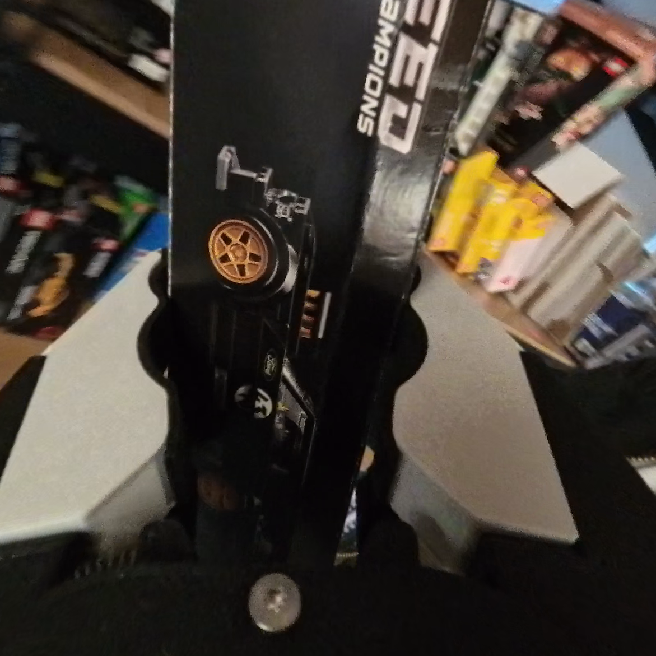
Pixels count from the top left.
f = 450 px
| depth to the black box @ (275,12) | 7 centimeters |
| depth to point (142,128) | 37 centimeters |
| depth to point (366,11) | 7 centimeters |
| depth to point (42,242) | 61 centimeters |
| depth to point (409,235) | 9 centimeters |
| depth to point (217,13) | 7 centimeters |
